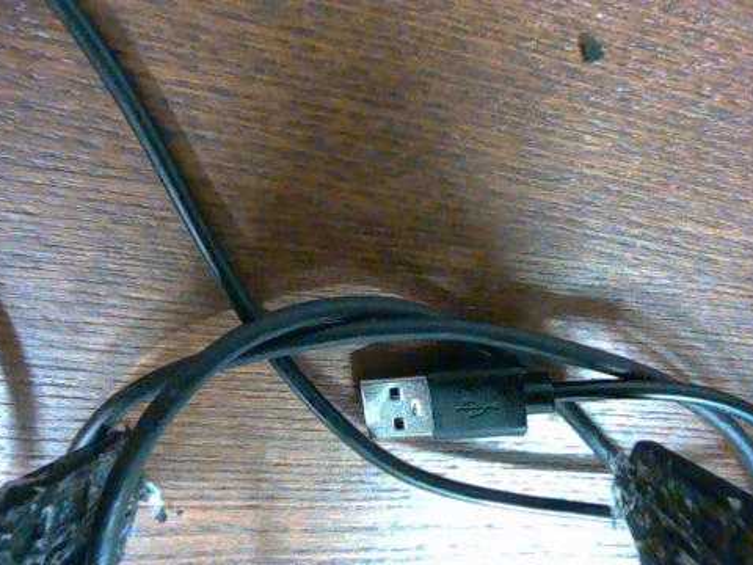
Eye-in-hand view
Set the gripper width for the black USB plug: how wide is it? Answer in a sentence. It measures about 0.5 inches.
